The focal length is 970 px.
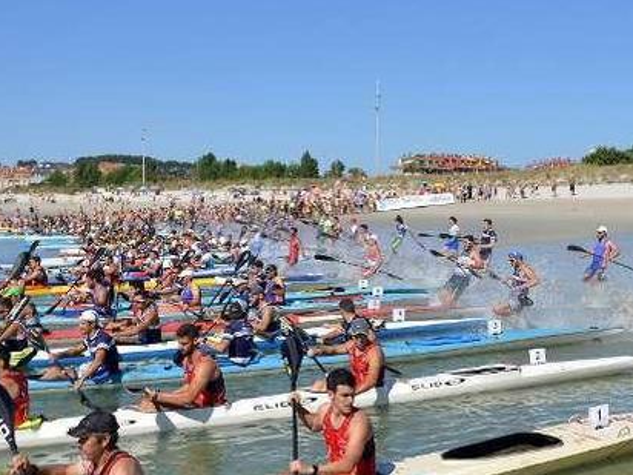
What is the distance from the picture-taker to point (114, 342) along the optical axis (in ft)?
43.2

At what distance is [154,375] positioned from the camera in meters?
12.9

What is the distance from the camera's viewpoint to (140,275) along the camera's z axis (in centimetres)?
2501

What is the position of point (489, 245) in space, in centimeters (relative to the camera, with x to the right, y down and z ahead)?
(370, 17, 2064)

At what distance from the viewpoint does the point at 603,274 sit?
2181cm

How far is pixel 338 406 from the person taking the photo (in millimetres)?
7371

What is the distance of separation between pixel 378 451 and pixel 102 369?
4.29 metres

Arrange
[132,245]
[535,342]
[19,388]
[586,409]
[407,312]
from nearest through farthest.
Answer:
[19,388] → [586,409] → [535,342] → [407,312] → [132,245]

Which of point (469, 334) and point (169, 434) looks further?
point (469, 334)

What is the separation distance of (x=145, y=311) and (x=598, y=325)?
786 centimetres

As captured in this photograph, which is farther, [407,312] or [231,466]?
[407,312]

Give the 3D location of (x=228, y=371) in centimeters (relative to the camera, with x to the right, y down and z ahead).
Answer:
(-124, 188, 1359)

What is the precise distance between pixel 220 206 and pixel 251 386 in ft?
167

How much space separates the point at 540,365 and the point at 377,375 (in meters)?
2.82

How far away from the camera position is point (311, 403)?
1090cm

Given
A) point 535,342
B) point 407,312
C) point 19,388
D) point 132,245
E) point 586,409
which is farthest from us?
point 132,245

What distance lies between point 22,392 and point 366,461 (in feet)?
11.9

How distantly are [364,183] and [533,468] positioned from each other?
69508mm

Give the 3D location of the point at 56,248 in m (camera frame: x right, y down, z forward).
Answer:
(-11.46, 0.48, 42.64)

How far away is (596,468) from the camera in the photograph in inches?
353

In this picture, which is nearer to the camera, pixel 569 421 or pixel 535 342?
pixel 569 421

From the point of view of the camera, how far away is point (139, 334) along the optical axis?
14.7m

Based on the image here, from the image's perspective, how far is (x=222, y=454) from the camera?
9.76m
